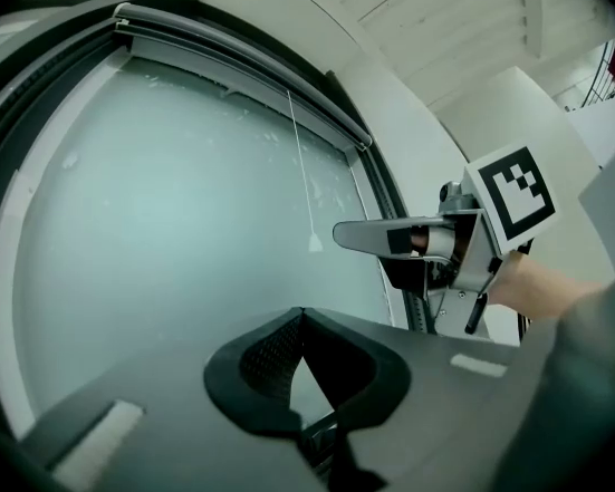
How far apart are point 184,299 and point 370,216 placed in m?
0.665

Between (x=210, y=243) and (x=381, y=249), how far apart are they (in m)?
0.251

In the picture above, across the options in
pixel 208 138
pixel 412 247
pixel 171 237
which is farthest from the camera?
pixel 208 138

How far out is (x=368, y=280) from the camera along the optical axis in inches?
21.24

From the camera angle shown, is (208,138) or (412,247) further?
(208,138)

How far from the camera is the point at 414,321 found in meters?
0.542

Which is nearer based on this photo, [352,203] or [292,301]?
[292,301]

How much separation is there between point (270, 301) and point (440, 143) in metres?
0.874

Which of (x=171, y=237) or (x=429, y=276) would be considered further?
(x=171, y=237)

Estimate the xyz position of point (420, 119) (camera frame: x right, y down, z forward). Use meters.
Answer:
(0.546, -0.583, 0.591)

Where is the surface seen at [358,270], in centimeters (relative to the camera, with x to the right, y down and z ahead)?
(15.9, 7.7, 51.5)

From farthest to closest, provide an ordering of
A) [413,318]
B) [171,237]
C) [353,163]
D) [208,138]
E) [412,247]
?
[353,163] > [413,318] > [208,138] > [171,237] > [412,247]

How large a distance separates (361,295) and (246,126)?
1.911 feet

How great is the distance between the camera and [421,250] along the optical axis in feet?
0.419

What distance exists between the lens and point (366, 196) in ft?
2.242

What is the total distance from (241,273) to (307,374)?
23.7cm

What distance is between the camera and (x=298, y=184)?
445 mm

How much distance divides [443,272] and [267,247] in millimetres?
283

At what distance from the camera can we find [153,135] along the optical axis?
210 millimetres

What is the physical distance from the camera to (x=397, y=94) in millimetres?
645

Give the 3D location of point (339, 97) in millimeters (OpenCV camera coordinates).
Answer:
(214, -916, 814)

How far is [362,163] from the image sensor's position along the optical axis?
0.706 m

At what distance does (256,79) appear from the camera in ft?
1.172
